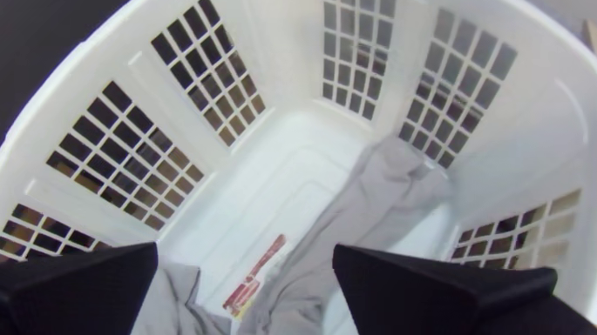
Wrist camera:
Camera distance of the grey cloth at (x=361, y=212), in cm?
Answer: 35.9 cm.
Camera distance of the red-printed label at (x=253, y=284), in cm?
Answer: 35.5 cm.
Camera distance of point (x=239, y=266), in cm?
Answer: 36.7 cm.
